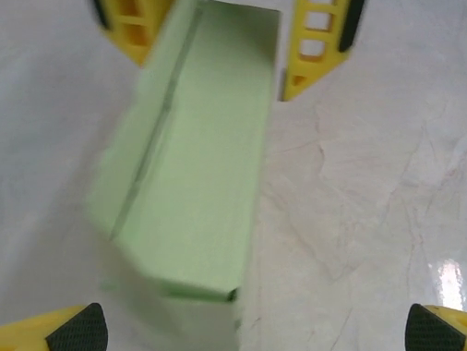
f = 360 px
Starting from the current fingertip position, how should the arm move in the gripper frame to reach the pale green paper box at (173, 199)?
Options: 26 millimetres right / 20 millimetres up / 33 millimetres forward | 26 millimetres left / 20 millimetres up / 33 millimetres forward

26 millimetres left / 20 millimetres up / 33 millimetres forward

